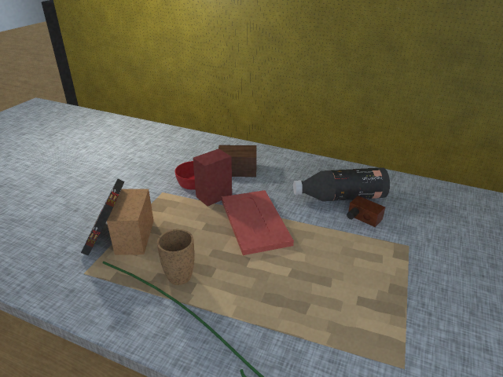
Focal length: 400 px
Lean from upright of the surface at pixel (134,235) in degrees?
0
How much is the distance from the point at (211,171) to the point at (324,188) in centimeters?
23
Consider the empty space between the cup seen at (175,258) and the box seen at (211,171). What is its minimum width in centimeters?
18
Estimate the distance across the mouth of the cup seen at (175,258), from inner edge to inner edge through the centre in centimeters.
5
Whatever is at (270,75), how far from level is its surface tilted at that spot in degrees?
90
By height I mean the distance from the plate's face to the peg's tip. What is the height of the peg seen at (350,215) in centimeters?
2
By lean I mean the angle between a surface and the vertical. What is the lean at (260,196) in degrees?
90
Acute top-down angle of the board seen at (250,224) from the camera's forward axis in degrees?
16
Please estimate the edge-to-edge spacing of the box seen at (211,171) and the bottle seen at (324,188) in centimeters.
13
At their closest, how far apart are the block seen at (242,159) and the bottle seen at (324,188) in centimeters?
11
